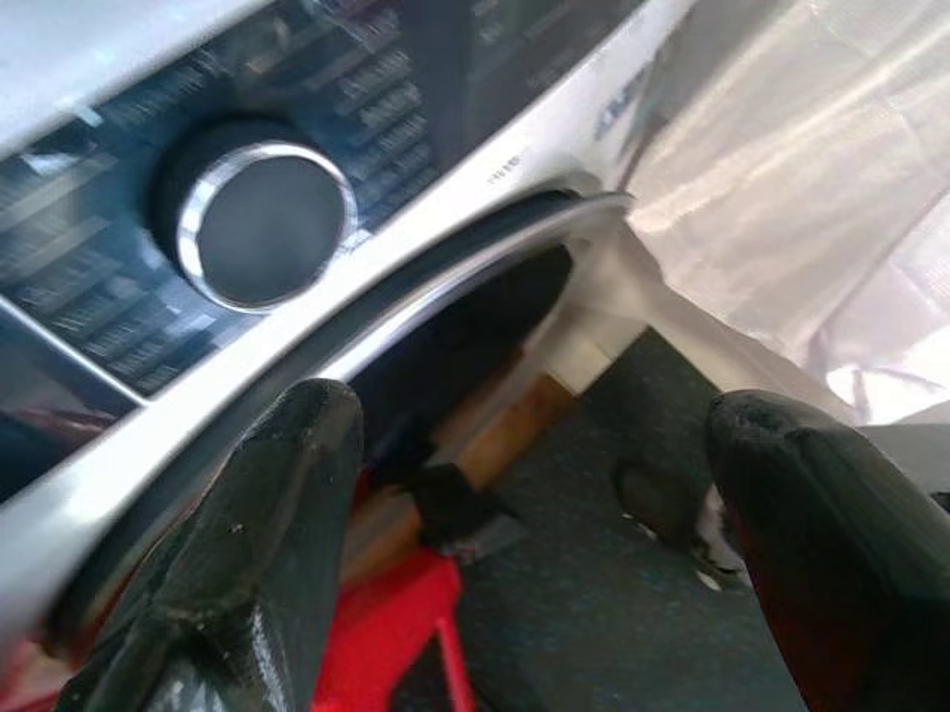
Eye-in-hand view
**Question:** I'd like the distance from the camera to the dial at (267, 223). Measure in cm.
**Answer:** Somewhere near 16.1 centimetres.

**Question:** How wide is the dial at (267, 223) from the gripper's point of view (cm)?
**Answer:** Just about 4.7 centimetres.

